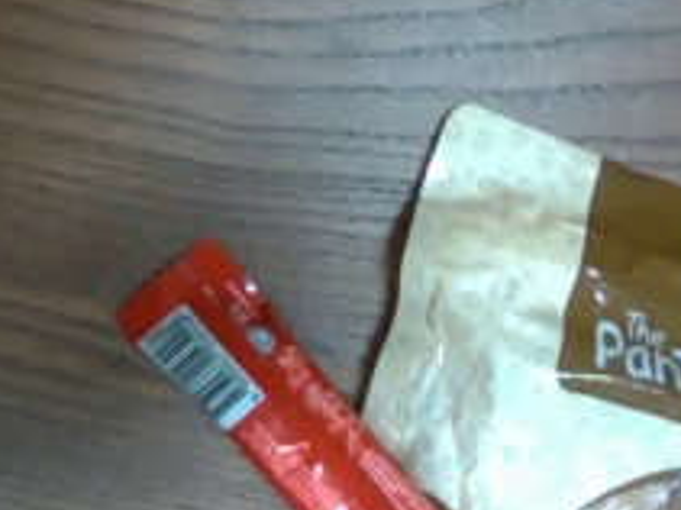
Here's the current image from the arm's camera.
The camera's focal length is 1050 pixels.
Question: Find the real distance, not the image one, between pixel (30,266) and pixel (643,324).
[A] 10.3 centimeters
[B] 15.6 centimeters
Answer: [B] 15.6 centimeters

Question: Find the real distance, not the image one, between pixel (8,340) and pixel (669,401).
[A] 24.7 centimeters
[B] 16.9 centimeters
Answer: [B] 16.9 centimeters

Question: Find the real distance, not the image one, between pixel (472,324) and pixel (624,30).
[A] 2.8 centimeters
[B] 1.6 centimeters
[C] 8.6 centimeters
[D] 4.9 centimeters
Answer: [C] 8.6 centimeters

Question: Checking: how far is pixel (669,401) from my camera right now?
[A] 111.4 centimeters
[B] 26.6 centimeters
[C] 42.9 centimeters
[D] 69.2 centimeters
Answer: [B] 26.6 centimeters

